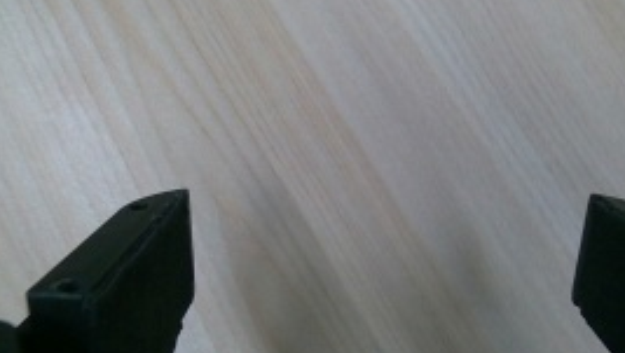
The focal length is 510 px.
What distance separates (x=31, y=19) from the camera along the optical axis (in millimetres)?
146

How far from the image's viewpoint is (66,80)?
14.3 centimetres

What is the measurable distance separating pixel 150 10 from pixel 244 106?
3.7 cm

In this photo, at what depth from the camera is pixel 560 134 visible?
0.136 meters

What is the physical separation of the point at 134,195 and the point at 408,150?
0.074 meters

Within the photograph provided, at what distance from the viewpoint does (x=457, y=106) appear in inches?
5.47

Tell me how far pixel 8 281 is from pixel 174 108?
0.204ft

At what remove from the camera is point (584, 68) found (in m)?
0.138

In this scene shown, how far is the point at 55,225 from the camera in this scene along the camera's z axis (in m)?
0.137

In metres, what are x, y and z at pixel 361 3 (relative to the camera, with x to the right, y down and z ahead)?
(0.014, -0.049, 0.143)

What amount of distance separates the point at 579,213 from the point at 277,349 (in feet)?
0.287

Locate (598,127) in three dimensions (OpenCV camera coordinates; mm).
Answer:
(78, -13, 136)

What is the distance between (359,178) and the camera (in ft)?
0.451

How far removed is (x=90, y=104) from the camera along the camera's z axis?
0.142m

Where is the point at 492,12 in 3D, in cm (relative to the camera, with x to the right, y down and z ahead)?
(5.1, -4.6, 14.2)

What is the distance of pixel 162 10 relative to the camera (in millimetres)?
142

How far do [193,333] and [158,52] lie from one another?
0.250 ft

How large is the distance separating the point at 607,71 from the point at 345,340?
0.103m
